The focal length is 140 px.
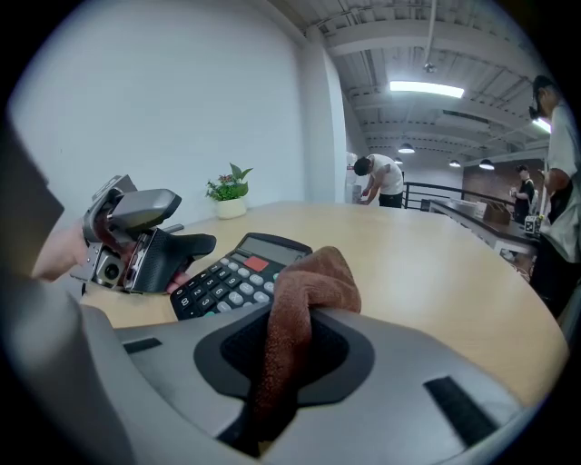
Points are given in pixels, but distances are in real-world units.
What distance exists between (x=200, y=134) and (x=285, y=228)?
0.599m

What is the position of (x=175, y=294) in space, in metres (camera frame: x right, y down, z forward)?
(-0.122, 0.068, 0.114)

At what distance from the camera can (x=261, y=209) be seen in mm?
708

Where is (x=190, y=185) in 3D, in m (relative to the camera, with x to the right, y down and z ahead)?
(-0.434, -0.201, 0.506)

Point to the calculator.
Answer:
(231, 277)

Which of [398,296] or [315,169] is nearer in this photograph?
[398,296]

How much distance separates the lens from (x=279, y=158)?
0.941 m

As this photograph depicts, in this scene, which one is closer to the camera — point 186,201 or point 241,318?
point 241,318

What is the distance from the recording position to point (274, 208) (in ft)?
2.282

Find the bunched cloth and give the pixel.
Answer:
[305,291]

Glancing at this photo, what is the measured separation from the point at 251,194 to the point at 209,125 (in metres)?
0.442

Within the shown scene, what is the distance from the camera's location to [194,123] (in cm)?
44.4

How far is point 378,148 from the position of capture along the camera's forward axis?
14.109 feet

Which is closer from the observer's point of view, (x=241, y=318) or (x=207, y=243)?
(x=241, y=318)

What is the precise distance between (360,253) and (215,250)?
0.951ft

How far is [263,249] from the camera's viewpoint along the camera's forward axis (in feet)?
0.544

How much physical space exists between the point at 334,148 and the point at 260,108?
0.755 meters

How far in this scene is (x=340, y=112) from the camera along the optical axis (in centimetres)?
123.3

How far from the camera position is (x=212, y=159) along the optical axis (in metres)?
0.564
